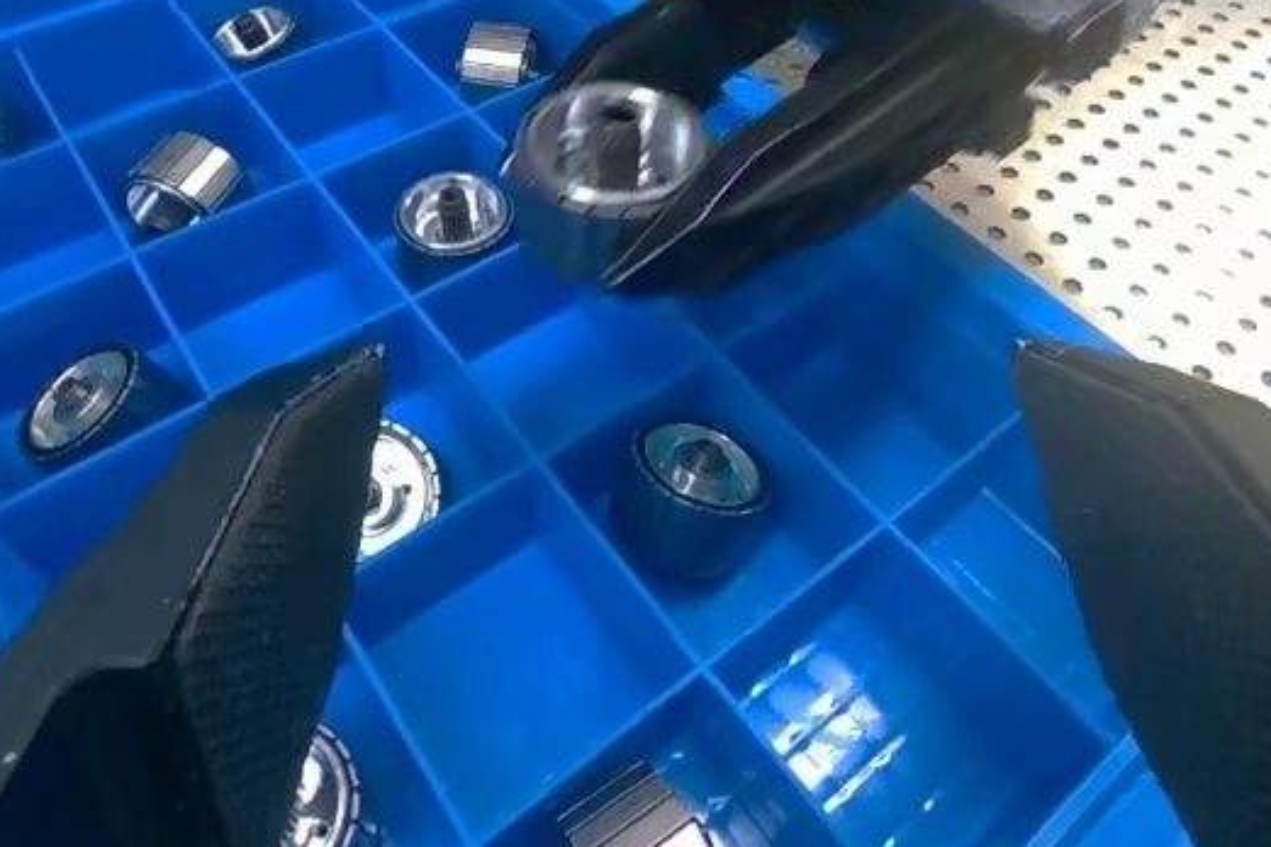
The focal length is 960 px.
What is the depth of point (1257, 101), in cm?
38.6
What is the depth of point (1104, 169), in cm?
35.4
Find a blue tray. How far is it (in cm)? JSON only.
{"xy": [885, 697], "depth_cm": 21.1}
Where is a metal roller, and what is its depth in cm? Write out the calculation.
Pixel: (183, 181)
Opposite edges: (136, 226), (217, 146)
Apparent size = sqrt((217 - 136)**2 + (226 - 146)**2) = 114 px
Real size ~ 3.3 cm
Distance = focal length * real size / apparent size = 960 * 3.3 / 114 = 27.8 cm
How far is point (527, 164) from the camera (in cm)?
16.7
